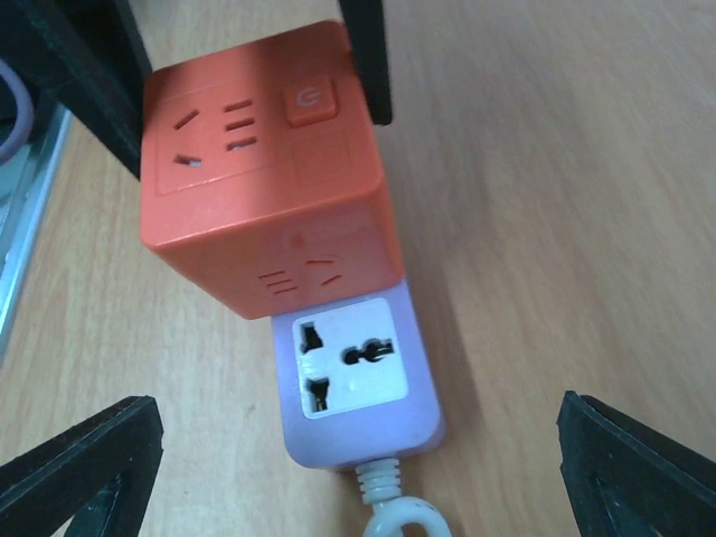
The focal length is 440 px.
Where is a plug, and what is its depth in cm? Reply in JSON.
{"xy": [356, 386], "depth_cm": 13.9}
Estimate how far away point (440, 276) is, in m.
0.188
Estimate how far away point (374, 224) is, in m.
0.107
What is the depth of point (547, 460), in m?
0.150
